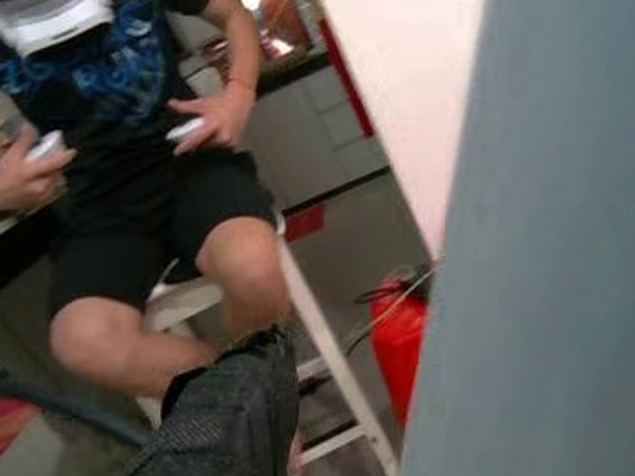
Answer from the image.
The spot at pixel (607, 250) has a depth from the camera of 1.3 in.
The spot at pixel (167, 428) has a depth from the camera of 3.2 in.
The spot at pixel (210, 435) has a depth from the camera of 3.1 in.
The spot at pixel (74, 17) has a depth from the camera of 42.3 in.
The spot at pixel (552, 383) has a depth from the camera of 1.4 in.
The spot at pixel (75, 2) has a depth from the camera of 42.3 in.
